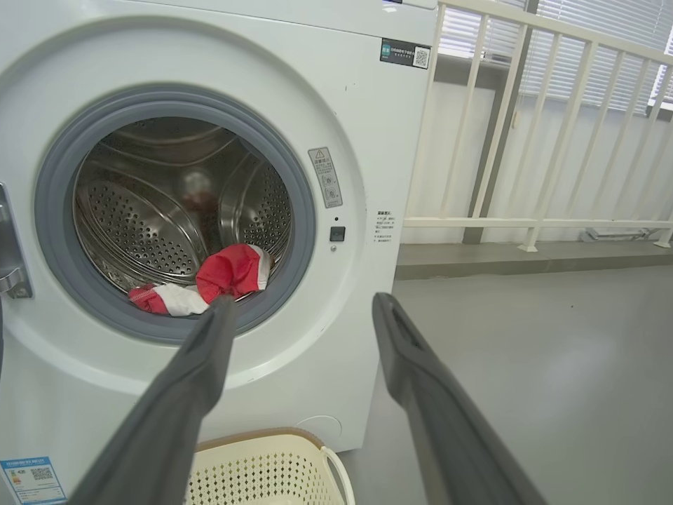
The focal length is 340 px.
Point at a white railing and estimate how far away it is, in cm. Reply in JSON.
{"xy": [671, 174], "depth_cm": 193.7}
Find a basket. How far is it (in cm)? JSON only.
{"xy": [260, 467], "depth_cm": 57.8}
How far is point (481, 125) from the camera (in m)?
1.598
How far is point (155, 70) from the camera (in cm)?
36.1
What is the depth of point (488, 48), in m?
1.415
